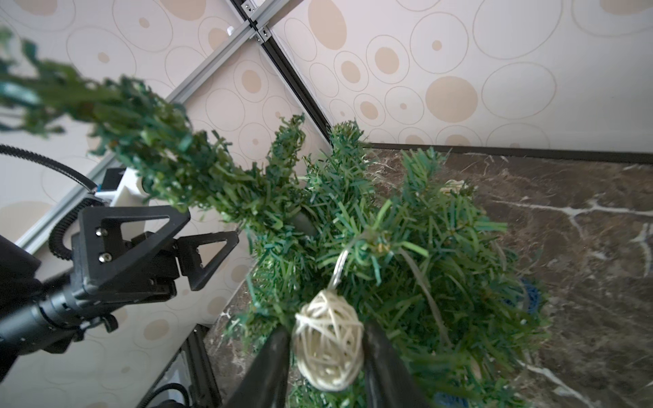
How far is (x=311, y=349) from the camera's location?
8.6 cm

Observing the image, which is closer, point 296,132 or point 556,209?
point 296,132

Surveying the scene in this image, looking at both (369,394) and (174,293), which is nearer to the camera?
(369,394)

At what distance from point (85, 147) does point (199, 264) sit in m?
0.435

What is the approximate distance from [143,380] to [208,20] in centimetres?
92.5

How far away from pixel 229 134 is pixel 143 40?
25.0 centimetres

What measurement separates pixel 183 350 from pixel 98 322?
0.561 m

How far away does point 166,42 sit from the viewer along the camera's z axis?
0.533 m

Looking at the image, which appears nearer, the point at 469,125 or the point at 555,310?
the point at 555,310

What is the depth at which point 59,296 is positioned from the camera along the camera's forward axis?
207mm

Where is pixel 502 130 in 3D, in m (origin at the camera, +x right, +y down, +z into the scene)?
(0.360, -0.137, 0.462)

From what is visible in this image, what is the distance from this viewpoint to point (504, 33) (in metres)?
0.348

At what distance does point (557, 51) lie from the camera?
32.9 cm

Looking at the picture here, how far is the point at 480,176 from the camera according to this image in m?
0.453

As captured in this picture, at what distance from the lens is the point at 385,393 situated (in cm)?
6.3

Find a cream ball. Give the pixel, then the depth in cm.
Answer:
(328,353), 8.5 cm

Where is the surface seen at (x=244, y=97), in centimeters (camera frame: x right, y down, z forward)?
(-23.3, -28.4, 66.3)

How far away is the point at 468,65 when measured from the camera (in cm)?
41.3
